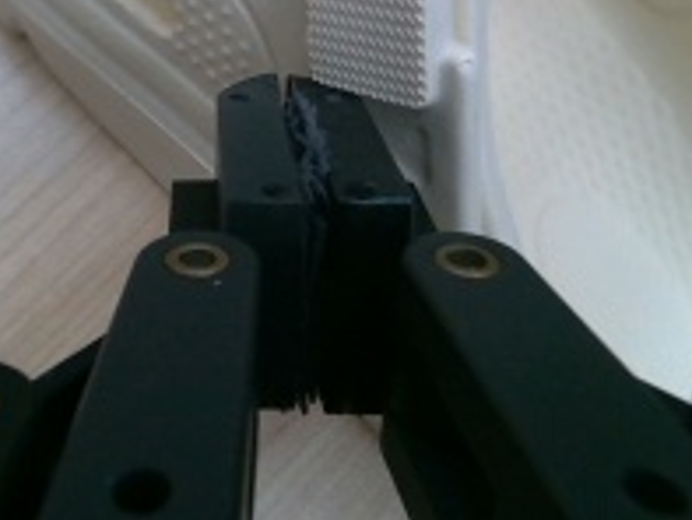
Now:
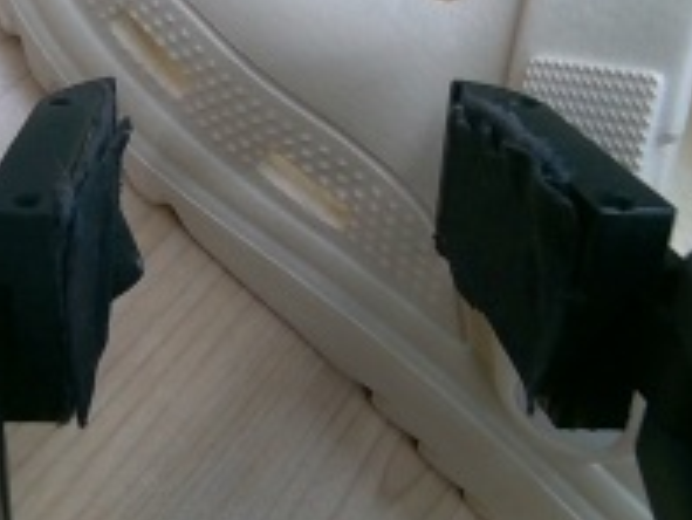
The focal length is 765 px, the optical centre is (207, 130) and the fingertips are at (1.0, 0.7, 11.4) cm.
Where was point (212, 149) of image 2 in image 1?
out of view
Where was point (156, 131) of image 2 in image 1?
out of view
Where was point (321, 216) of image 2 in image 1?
[148, 21]
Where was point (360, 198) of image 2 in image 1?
out of view
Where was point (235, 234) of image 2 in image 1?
[82, 60]
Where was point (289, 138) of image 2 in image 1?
out of view
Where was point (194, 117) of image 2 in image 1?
out of view
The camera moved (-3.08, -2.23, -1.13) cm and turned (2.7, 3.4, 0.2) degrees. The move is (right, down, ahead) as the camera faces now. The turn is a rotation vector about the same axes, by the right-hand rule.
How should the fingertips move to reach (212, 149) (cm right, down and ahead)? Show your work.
Match in image 1: out of view, so can't triangulate
Estimated depth ≈ 12.3 cm
Right of the camera = (x - centre x) · depth / focal length = (212 - 207) · 12.3 / 765 = 0.1 cm
Down from the camera = (y - centre y) · depth / focal length = (149 - 130) · 12.3 / 765 = 0.3 cm
Offset = (right, down, depth) - fingertips = (0.1, 0.3, 12.3) - (1.0, 0.7, 11.4) = (-0.9, -0.4, 0.9) cm
Between the fingers? maybe
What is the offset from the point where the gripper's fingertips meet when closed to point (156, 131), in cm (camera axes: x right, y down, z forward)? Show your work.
Match in image 1: out of view, so can't triangulate
Estimated depth ≈ 13.1 cm
Right of the camera = (x - centre x) · depth / focal length = (156 - 207) · 13.1 / 765 = -0.9 cm
Down from the camera = (y - centre y) · depth / focal length = (131 - 130) · 13.1 / 765 = 0.0 cm
Offset = (right, down, depth) - fingertips = (-0.9, 0.0, 13.1) - (1.0, 0.7, 11.4) = (-1.9, -0.7, 1.7) cm
Between the fingers? no
